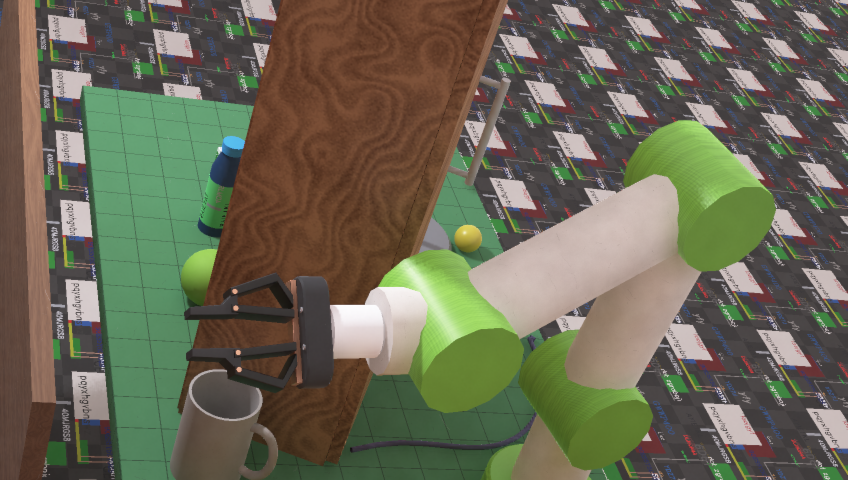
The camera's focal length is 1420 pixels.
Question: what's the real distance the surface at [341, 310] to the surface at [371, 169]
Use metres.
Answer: Best guess: 0.18 m.

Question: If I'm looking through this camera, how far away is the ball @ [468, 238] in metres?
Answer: I'd estimate 2.01 m.

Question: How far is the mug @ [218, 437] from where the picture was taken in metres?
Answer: It's about 1.47 m away.

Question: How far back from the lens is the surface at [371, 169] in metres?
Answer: It's about 1.39 m away.

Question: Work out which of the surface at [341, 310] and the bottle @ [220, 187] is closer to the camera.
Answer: The surface at [341, 310], I think.

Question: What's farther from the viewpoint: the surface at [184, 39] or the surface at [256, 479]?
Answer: It's the surface at [184, 39].

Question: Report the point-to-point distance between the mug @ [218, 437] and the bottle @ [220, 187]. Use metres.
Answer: About 0.47 m apart.

